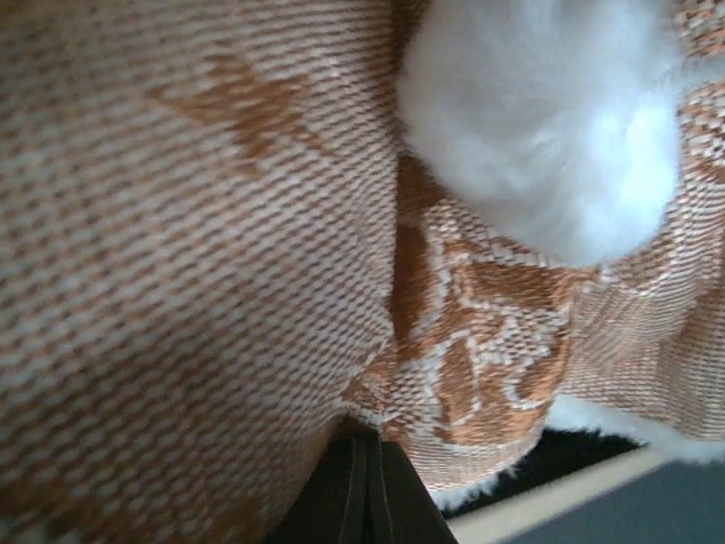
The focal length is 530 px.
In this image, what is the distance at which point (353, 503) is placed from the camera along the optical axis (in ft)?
0.228

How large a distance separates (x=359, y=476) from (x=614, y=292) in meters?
0.067

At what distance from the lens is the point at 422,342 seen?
0.094 meters

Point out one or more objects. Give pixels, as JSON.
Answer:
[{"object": "pom-pom", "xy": [541, 95]}]

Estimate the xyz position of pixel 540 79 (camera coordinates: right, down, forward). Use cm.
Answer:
(2.3, -2.5, 6.9)

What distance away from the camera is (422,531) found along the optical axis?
6.1 cm

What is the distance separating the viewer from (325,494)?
71mm

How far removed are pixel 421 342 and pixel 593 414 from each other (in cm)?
6.9

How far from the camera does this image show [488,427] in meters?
0.104

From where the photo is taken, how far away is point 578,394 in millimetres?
131

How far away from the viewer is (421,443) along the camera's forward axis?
0.327 ft

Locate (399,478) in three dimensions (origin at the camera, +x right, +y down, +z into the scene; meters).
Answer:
(0.005, 0.030, 0.075)

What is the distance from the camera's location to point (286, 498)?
0.226ft
